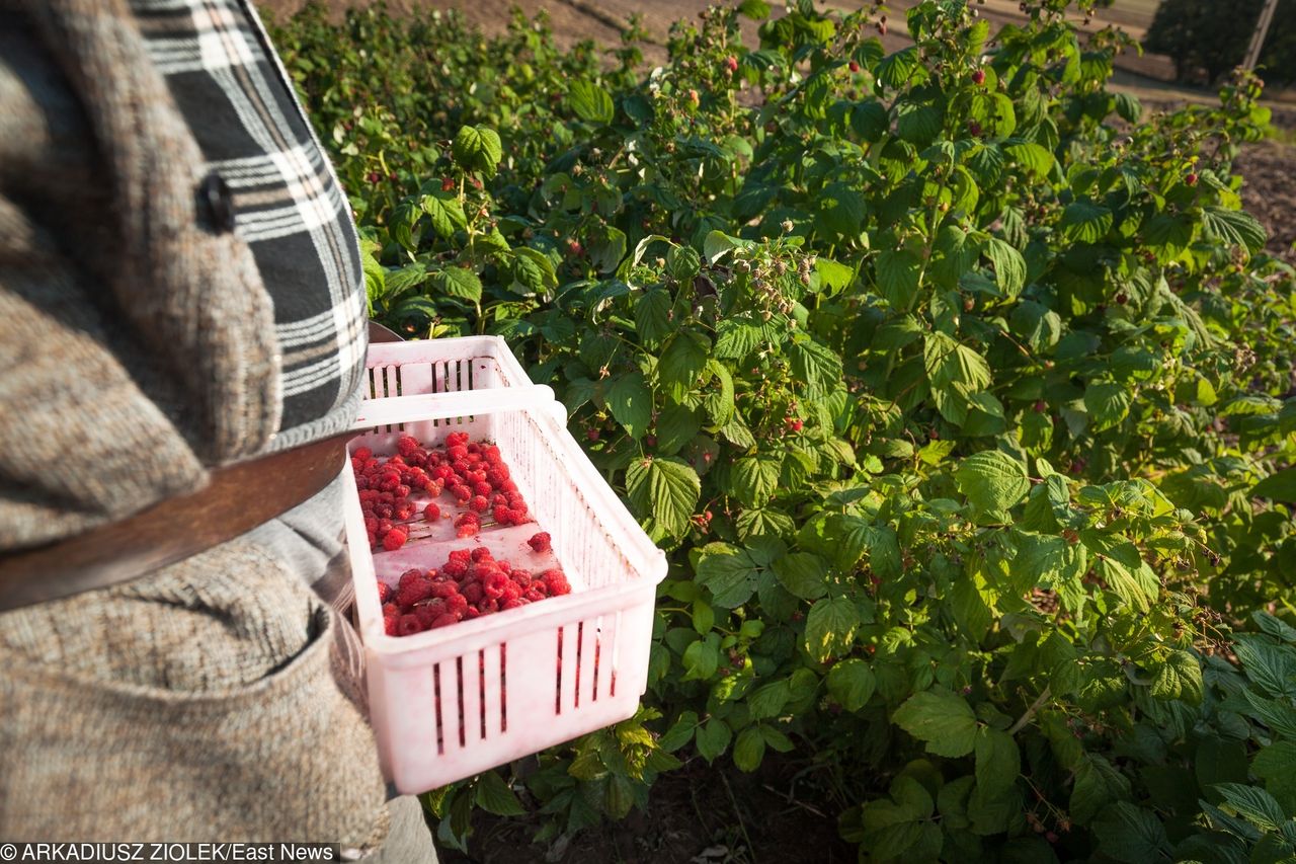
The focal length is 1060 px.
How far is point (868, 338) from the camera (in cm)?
140.4
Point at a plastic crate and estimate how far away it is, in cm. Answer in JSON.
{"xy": [516, 647], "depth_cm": 71.4}
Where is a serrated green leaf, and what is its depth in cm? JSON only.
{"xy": [664, 490], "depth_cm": 107.6}
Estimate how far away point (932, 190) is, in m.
1.30
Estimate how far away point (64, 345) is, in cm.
54.2
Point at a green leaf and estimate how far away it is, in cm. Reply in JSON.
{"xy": [1130, 835], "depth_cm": 99.9}
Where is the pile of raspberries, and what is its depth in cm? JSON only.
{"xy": [464, 591], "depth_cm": 82.1}
